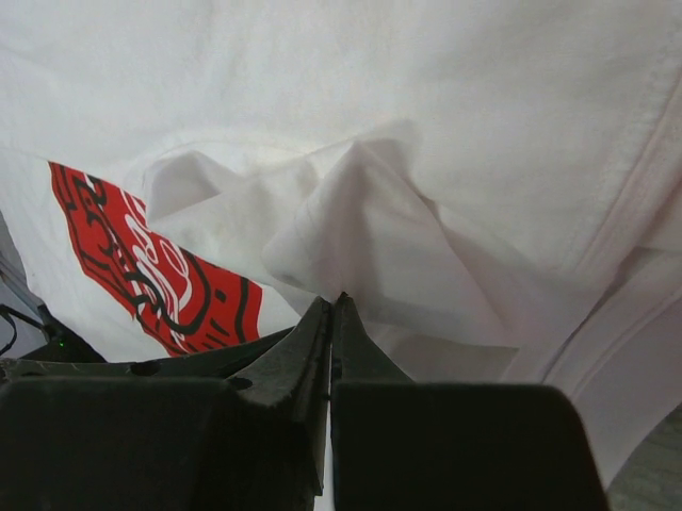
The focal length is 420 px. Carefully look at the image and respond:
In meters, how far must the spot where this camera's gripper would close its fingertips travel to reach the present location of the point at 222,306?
0.120

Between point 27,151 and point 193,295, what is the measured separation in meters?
0.244

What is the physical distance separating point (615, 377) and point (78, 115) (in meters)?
0.318

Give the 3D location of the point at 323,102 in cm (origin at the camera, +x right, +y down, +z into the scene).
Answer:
(-0.9, -5.2, 14.4)

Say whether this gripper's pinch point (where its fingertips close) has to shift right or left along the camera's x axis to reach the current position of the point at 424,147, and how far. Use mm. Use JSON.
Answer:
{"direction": "right", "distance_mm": 29}

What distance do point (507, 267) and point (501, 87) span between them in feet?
0.175

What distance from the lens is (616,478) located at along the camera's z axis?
0.451ft

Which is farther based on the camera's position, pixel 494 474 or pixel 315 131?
pixel 315 131

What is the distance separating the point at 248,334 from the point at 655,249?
19.5 centimetres

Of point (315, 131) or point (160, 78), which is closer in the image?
point (315, 131)

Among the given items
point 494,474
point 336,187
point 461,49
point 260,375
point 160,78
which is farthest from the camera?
point 160,78

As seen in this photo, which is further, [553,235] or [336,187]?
[336,187]

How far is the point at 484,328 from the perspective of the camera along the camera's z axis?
0.146m

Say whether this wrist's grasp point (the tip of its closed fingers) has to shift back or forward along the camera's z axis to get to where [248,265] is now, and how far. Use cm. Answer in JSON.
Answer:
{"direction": "forward", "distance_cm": 2.5}

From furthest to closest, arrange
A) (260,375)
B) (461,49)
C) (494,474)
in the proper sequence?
(461,49) > (260,375) > (494,474)

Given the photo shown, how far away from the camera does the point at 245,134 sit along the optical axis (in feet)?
0.567

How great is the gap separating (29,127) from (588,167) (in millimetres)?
406

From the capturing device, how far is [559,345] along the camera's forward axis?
0.430 ft

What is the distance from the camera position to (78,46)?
234 mm

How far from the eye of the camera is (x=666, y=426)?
12.1 centimetres

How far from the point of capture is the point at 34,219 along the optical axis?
1.447 ft

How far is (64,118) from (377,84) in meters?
0.259

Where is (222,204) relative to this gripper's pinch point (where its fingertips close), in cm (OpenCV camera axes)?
(-4.6, -3.8, 1.9)

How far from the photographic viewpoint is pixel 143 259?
295 millimetres

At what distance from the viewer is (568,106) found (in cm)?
10.4

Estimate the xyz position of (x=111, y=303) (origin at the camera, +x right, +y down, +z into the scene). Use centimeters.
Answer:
(-22.4, 4.7, 39.1)

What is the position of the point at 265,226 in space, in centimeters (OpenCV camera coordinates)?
(-3.3, -1.1, 16.6)
